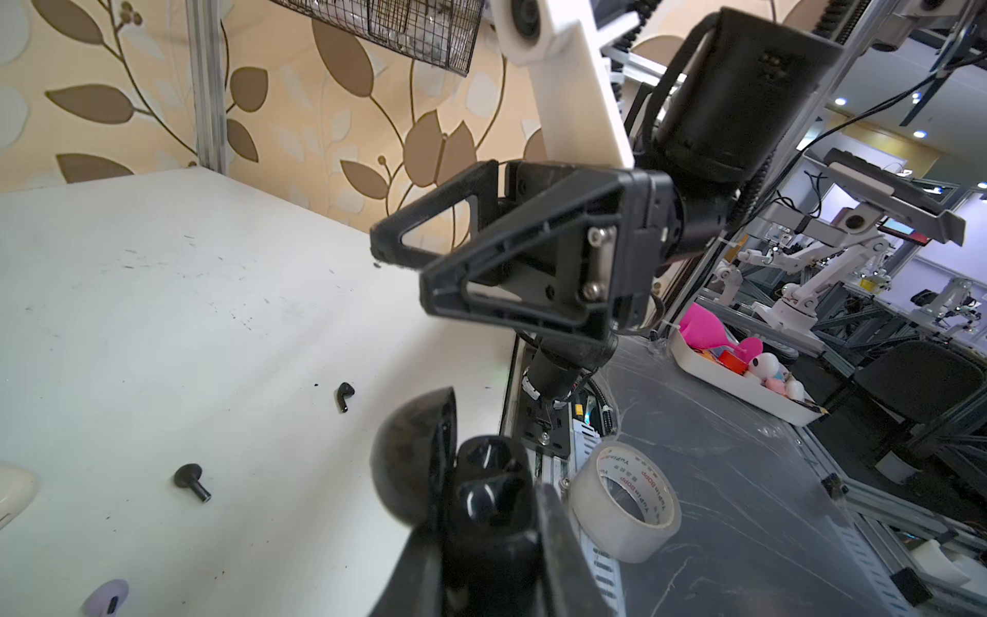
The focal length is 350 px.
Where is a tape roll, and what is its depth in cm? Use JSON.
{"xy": [625, 536], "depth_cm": 31.2}
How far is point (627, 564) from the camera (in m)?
0.323
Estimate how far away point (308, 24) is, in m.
0.622
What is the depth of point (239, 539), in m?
0.247
